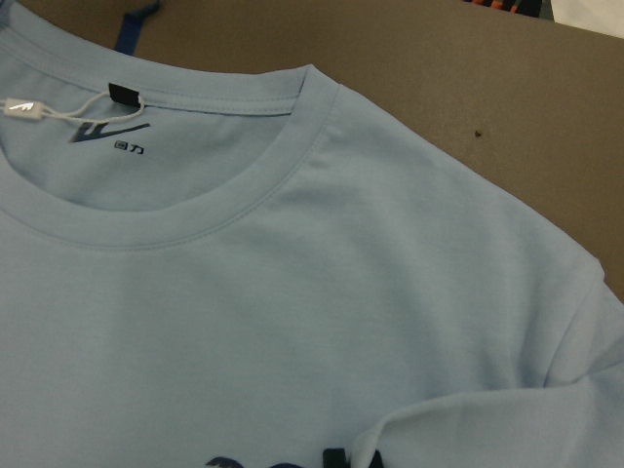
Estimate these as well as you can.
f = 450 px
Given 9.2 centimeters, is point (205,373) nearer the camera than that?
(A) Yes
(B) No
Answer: (B) No
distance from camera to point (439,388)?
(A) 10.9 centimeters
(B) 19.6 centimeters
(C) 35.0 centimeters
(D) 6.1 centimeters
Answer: (B) 19.6 centimeters
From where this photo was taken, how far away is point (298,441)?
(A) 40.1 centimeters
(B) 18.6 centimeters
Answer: (B) 18.6 centimeters
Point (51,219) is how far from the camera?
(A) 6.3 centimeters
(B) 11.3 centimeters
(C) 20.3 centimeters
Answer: (C) 20.3 centimeters
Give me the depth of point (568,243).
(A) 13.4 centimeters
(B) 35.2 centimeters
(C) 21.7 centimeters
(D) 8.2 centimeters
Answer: (C) 21.7 centimeters
